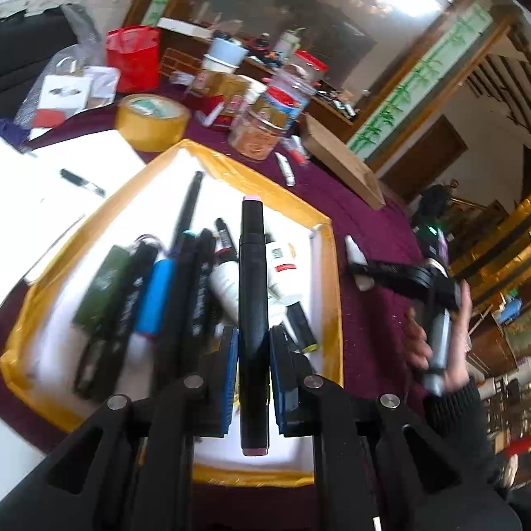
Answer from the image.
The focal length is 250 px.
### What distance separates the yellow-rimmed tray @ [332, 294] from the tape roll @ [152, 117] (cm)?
Just about 31 cm.

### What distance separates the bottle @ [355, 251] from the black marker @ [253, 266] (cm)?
Just about 31 cm.

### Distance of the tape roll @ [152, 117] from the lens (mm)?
Approximately 266 mm.

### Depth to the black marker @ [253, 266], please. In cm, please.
13 cm from the camera.

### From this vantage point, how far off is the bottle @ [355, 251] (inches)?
I'd estimate 16 in.

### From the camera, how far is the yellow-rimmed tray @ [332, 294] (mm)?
Roughly 254 mm.

